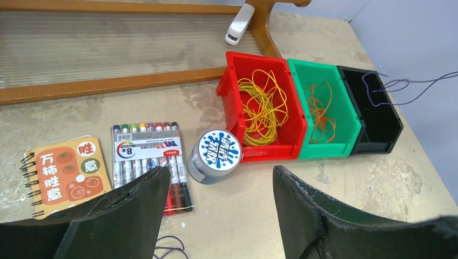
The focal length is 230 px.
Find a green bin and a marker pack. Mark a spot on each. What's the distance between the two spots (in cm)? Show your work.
Green bin: at (312, 73), depth ≈ 46.4 cm
Marker pack: at (147, 142), depth ≈ 34.1 cm
Offset across the image ≈ 31.5 cm
Depth offset = 46.4 - 34.1 = 12.3 cm
Distance = sqrt(offset across the image^2 + depth offset^2) = sqrt(31.5^2 + 12.3^2) = 33.8 cm
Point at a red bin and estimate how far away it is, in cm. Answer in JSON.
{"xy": [243, 63], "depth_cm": 40.4}
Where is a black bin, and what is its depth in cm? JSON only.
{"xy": [382, 126], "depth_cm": 49.8}
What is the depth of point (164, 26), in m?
0.465
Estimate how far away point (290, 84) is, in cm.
40.5
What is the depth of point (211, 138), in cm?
31.7
